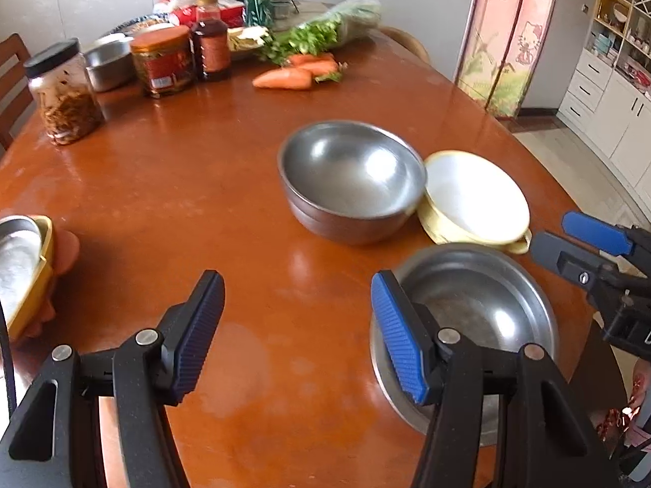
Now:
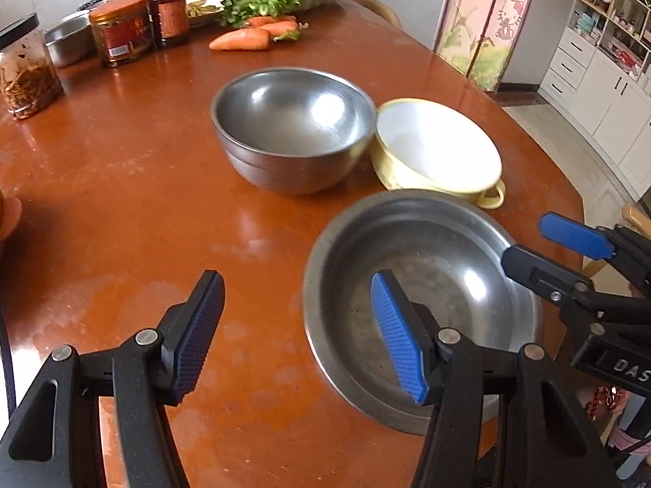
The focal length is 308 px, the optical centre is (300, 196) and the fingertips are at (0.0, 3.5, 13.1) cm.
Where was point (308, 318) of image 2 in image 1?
[369, 355]
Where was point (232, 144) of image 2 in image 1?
[297, 198]
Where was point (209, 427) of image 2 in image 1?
[278, 448]
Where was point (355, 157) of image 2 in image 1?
[408, 215]
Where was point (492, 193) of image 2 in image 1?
[520, 240]
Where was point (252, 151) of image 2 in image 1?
[315, 208]
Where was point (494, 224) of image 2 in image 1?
[521, 271]
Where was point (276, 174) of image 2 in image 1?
[336, 228]
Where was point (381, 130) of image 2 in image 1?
[429, 188]
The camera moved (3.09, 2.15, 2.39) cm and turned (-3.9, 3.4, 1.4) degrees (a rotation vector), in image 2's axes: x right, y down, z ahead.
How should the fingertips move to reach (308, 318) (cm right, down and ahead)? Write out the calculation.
Same point in image 1: (369, 355)
Lens distortion: too large to triangulate
Estimated depth ≈ 13.3 cm
Right of the camera ≈ 0.4 cm
Down from the camera ≈ 5.6 cm
Offset = (right, down, depth) − fingertips = (0.4, 5.6, 13.3) − (0.0, 3.5, 13.1) = (0.4, 2.1, 0.2) cm
Would closing now pinch that exact spot? no
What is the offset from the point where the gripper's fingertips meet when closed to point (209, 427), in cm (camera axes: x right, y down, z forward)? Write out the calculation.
Same point in image 1: (278, 448)
Lens distortion: too large to triangulate
Estimated depth ≈ 12.7 cm
Right of the camera ≈ -5.0 cm
Down from the camera ≈ 12.5 cm
Offset = (right, down, depth) − fingertips = (-5.0, 12.5, 12.7) − (0.0, 3.5, 13.1) = (-5.0, 9.0, -0.4) cm
Would closing now pinch that exact spot? no
